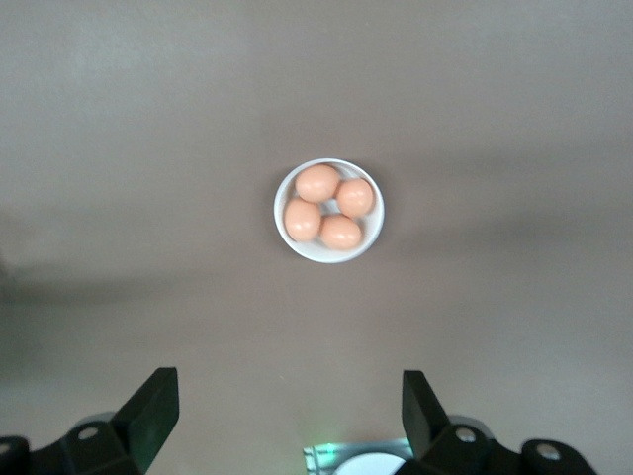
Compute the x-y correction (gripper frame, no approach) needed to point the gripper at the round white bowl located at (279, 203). 3 centimeters to the left, then 7 centimeters up
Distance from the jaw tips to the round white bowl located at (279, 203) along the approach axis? 28 centimeters
